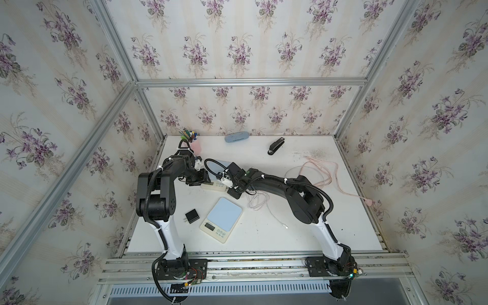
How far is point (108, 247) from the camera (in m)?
0.773
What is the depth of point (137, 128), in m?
1.000
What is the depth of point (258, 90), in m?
1.035
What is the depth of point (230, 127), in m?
1.206
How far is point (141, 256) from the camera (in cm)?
79.6
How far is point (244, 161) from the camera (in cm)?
114.7
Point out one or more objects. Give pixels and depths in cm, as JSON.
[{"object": "black power adapter", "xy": [192, 216], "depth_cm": 85.8}, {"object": "blue cream kitchen scale", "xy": [219, 223], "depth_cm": 83.5}, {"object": "aluminium mounting rail", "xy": [224, 267], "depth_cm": 75.4}, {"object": "black stapler", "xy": [276, 145], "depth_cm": 111.9}, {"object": "blue fabric glasses case", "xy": [239, 136], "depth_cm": 119.0}]
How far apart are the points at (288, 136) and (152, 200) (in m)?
0.952
